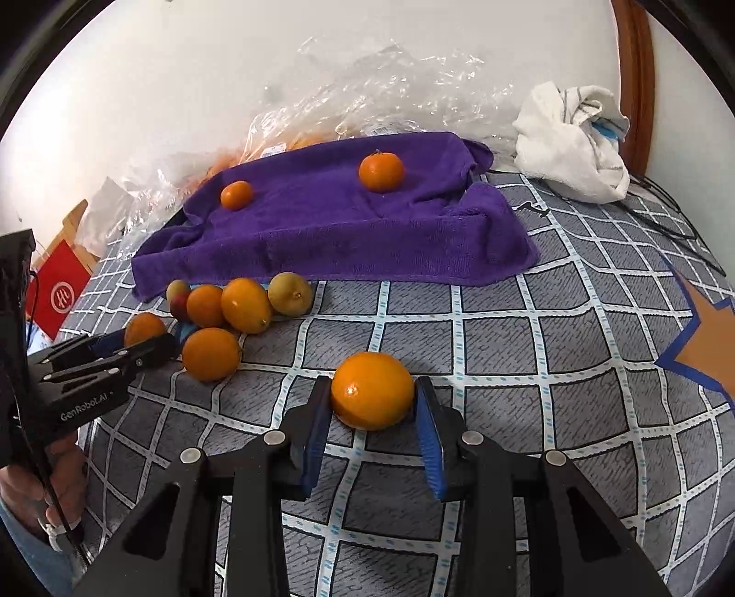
1. Is the small orange near [371, 384] too wide relative to a 1.5 cm gripper opening? Reply YES or NO.
YES.
2. Horizontally in the photo, is the path from the towel near [417, 231] to the white cloth near [560, 148] to the right or to the left?
Right.
3. To reach the white cloth near [560, 148], which way would the small orange near [371, 384] need to slide across the image, right or left?
Right.
4. The small orange near [371, 384] doesn't move, so does the white cloth near [560, 148] have to travel farther from the camera or closer to the camera to get to it?
Closer.
